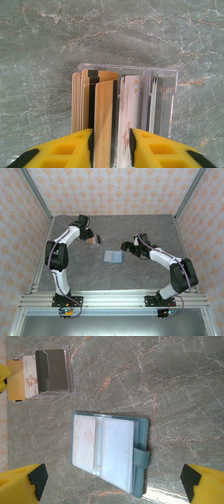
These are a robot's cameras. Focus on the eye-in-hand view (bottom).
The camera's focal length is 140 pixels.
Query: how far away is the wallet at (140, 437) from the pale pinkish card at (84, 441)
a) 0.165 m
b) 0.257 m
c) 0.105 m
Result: c) 0.105 m
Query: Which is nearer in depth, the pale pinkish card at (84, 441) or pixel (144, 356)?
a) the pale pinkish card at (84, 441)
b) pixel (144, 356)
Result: b) pixel (144, 356)
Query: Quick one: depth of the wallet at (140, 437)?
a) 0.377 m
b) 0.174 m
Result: b) 0.174 m
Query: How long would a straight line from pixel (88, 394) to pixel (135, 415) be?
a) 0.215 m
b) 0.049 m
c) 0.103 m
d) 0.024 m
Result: c) 0.103 m
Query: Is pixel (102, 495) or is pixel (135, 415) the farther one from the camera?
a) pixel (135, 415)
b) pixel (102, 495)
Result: b) pixel (102, 495)
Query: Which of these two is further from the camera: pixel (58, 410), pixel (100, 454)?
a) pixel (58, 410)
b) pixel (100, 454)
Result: a) pixel (58, 410)
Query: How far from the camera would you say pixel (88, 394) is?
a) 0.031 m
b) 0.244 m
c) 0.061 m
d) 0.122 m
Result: b) 0.244 m
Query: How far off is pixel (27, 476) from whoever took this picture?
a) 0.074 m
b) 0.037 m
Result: a) 0.074 m
